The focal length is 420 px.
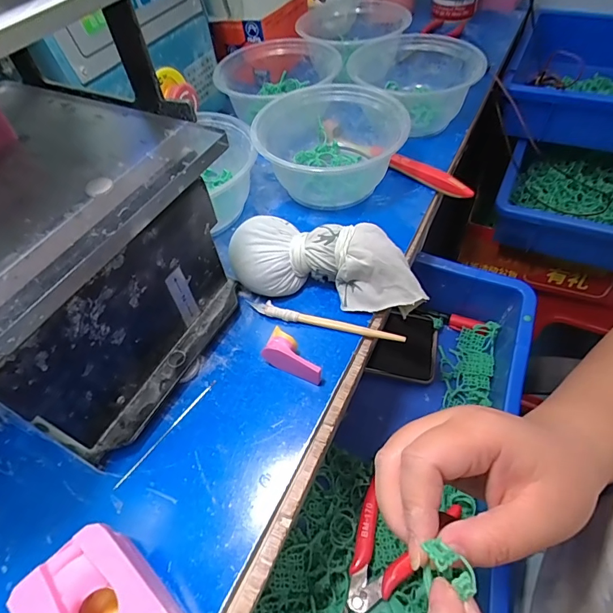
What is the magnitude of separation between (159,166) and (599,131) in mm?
598

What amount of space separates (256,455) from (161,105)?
8.08 inches

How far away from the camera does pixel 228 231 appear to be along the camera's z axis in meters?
0.385

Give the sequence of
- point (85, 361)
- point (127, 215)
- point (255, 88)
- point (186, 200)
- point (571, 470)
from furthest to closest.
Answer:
point (255, 88) → point (186, 200) → point (85, 361) → point (571, 470) → point (127, 215)

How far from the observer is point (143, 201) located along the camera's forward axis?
17.4 centimetres

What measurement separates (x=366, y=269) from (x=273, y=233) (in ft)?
0.245

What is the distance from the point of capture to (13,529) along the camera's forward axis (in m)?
0.246

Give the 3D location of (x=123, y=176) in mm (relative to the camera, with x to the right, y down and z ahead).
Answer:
(-81, -57, 184)

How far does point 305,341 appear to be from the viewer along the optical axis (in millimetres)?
304

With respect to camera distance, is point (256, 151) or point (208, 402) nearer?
point (208, 402)

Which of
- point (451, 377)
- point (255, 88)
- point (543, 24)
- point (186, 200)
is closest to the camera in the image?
point (186, 200)

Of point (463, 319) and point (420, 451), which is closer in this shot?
point (420, 451)

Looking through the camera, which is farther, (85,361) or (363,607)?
(363,607)

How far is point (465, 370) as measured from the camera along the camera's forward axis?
42.7cm

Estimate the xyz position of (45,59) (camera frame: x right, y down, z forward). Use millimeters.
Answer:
(-194, -183, 310)

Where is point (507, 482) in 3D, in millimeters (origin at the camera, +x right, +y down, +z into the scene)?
(91, 79, 188)

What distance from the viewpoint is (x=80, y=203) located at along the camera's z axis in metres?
0.178

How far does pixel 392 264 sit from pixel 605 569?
0.213 m

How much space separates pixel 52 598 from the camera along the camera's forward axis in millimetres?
185

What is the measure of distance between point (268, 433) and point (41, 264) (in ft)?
0.545

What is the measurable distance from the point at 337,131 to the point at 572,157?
0.412 metres

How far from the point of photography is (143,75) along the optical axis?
20.2 cm

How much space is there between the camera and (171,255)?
252 mm
